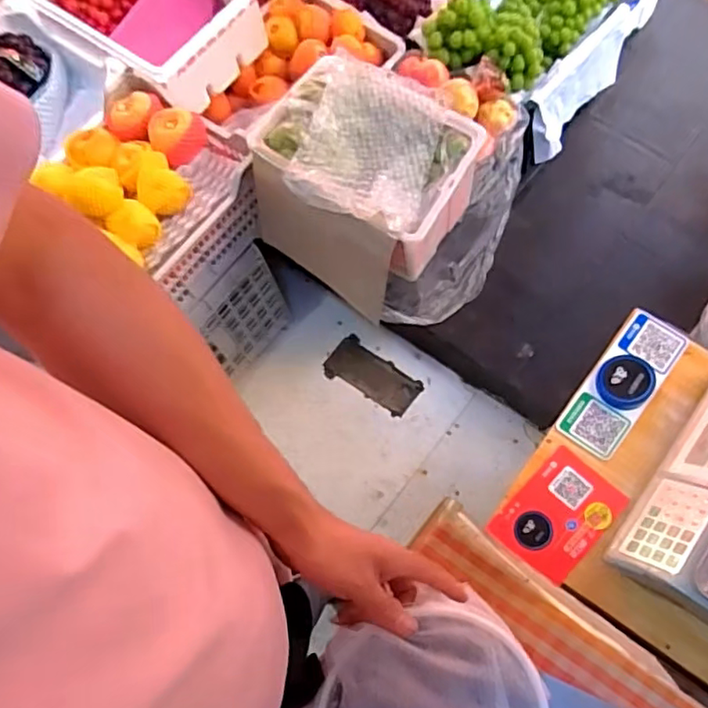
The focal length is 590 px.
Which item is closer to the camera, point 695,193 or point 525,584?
point 525,584

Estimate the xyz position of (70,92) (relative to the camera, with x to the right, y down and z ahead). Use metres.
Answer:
(-0.596, -0.540, 1.528)

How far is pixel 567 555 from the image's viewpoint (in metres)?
0.698

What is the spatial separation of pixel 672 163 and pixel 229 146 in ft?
3.886

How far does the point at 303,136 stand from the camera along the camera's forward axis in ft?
3.736

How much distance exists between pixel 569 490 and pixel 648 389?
0.179 m

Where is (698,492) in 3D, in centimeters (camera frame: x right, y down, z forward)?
(41.1, 16.4, 64.1)

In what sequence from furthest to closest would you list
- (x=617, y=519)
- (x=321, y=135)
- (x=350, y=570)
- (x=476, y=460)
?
(x=476, y=460)
(x=321, y=135)
(x=617, y=519)
(x=350, y=570)

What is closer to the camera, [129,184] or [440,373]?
[129,184]

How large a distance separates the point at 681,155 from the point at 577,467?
4.303ft

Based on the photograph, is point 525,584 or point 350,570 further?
point 525,584

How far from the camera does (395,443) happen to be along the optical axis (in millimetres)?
1485

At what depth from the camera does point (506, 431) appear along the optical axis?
1.447 m

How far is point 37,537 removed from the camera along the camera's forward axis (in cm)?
23.6

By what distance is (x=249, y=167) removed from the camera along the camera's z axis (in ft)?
4.149

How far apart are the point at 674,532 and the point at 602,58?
1353 mm

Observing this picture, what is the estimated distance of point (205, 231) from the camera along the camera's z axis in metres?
1.255

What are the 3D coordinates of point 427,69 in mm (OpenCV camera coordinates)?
(174, -594, 1405)

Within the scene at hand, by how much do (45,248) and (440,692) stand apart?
36.7cm

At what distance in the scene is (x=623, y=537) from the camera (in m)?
0.671

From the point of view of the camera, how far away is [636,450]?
29.43 inches

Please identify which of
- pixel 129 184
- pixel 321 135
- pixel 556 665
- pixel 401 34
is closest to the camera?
pixel 556 665

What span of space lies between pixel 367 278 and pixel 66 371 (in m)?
0.953
